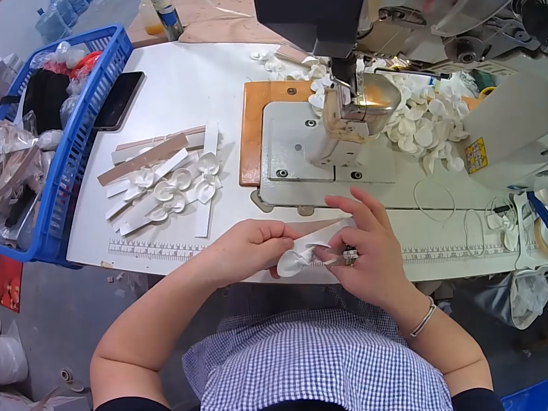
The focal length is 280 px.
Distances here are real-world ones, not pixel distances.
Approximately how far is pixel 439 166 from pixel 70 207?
693 mm

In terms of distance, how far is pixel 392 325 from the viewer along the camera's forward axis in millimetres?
320

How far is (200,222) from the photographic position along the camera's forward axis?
414 mm

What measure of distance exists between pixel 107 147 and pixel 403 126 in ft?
1.758

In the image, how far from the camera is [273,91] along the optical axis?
45.7 cm

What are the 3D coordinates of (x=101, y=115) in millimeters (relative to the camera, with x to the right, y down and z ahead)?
(-363, -190, 491)

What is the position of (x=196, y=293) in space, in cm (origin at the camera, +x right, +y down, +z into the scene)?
(-8.2, 9.4, 28.2)

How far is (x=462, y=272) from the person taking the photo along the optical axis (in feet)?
1.196

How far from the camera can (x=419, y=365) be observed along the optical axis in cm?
22.8

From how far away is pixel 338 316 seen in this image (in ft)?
1.324

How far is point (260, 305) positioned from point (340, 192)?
25.9cm

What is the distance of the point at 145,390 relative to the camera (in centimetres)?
22.7

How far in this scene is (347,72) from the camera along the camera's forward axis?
9.02 inches

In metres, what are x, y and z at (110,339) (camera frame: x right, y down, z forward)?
(-0.194, 0.163, 0.269)

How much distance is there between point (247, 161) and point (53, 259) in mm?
421

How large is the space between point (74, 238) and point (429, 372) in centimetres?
56.5

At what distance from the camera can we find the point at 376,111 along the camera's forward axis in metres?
0.259

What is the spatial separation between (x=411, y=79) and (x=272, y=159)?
1.007 feet
